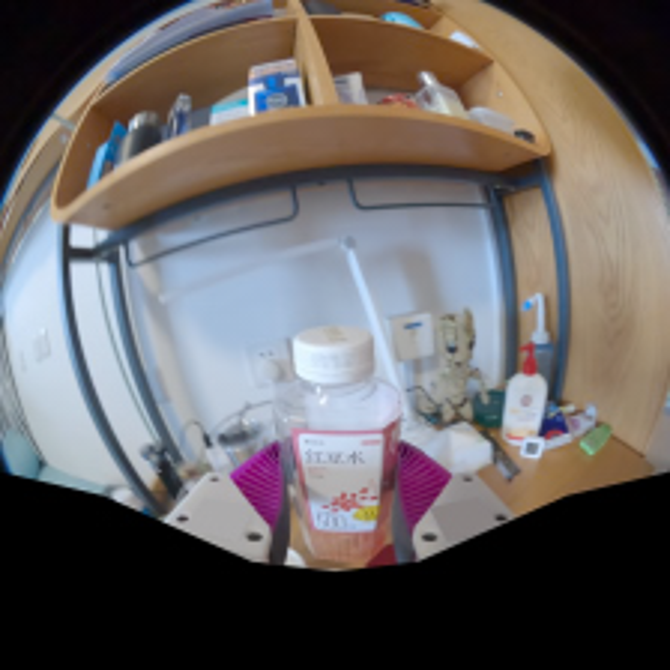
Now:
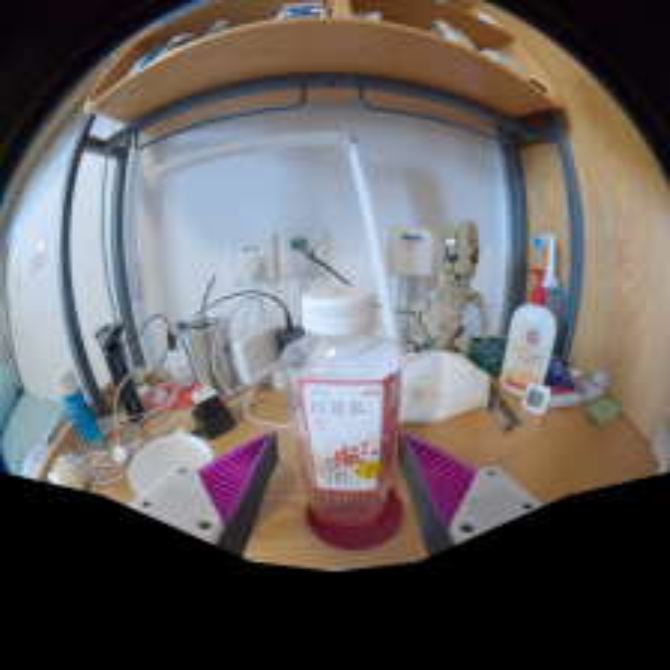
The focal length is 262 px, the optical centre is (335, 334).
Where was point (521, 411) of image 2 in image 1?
[521, 459]
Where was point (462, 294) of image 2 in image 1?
[463, 375]
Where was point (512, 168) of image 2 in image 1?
[498, 222]
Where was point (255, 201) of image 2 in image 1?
[263, 309]
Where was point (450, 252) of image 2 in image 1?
[450, 345]
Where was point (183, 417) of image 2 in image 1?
hidden
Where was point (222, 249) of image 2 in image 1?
[240, 357]
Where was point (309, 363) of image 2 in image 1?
moved
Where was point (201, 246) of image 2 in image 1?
[219, 355]
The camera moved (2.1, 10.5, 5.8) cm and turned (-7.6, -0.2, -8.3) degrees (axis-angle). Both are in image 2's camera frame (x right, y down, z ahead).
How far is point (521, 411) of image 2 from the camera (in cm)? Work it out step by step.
In image 1: (521, 459)
Lens distortion: too large to triangulate
Estimated depth: about 29.1 cm
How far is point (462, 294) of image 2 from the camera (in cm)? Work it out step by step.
In image 1: (463, 375)
Lens distortion: too large to triangulate
Estimated depth: about 35.4 cm
